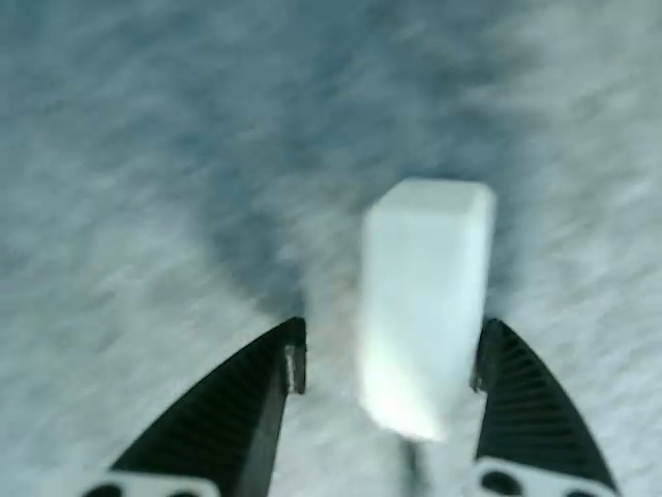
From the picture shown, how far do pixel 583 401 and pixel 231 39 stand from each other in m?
0.14

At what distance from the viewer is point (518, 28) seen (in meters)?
0.10

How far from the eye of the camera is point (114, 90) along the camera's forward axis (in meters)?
0.10

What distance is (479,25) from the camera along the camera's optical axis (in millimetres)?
98

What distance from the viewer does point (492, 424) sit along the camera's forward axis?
9.0cm

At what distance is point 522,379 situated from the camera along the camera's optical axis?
0.10 meters

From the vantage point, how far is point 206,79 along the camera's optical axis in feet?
0.33

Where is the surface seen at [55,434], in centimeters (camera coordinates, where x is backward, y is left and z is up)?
(-14.7, 9.0, -5.8)

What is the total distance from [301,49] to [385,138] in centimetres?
2.6

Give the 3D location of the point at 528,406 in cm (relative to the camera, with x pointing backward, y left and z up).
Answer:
(-9.3, -3.7, -3.1)

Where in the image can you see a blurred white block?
[425,300]

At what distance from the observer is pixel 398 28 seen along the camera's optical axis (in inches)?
3.86

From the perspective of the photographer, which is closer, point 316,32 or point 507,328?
point 316,32

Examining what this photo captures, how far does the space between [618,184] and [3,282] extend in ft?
0.52

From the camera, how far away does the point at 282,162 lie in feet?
0.36

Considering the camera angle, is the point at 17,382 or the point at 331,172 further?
the point at 17,382

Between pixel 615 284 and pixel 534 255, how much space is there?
25mm
